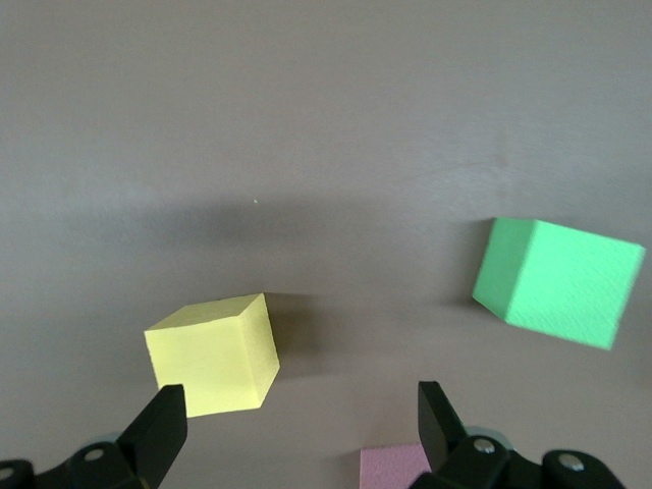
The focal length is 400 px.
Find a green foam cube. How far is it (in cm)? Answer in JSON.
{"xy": [555, 280], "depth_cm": 21.9}
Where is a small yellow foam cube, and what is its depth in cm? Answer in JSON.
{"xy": [214, 355], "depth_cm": 23.8}
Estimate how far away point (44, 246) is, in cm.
30.3
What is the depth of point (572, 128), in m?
0.262
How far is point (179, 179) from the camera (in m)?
0.288
